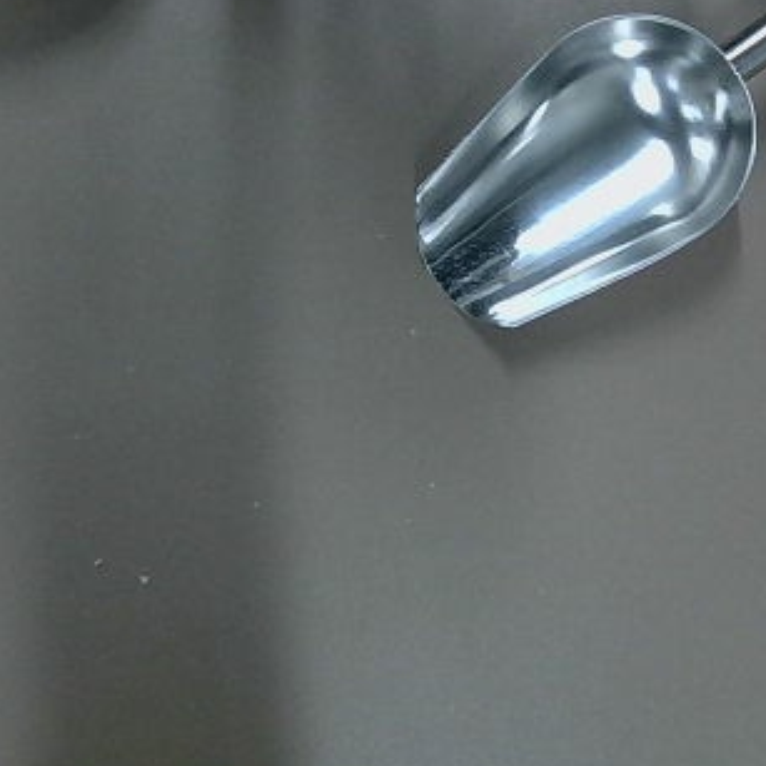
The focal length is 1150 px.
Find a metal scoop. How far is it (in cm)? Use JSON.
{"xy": [615, 153], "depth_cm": 47.7}
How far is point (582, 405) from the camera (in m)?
0.481
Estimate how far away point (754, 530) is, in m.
0.477
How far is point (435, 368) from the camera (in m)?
0.479
